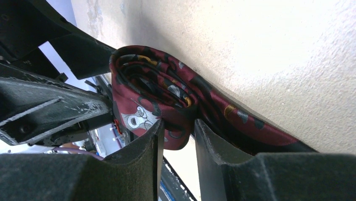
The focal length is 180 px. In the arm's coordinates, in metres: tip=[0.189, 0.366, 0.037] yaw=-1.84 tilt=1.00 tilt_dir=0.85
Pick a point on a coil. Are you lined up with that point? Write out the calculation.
Coil: at (155, 87)
Going straight down, the gripper lands at: (179, 121)
Offset right in the picture ≈ -0.034 m
Offset up in the picture ≈ 0.019 m
Picture right, in the arm's axes = (cos(yaw), sin(yaw)) = (cos(-1.84), sin(-1.84)) = (-0.266, -0.964)
Picture up, in the arm's axes = (-sin(yaw), cos(yaw)) = (0.964, -0.266)
Move = offset right × picture right + offset up × picture up = -0.034 × (-0.266, -0.964) + 0.019 × (0.964, -0.266) = (0.027, 0.028) m
New position = tip + move = (0.189, 0.366) + (0.027, 0.028) = (0.216, 0.394) m
Length of the move = √(0.027² + 0.028²) = 0.039 m
Lined up (within 0.02 m)? 0.039 ≥ 0.02, so no
